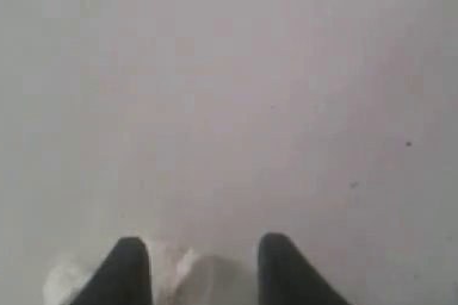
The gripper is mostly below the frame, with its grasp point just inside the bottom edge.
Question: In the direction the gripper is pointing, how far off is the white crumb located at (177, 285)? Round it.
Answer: around 2 cm

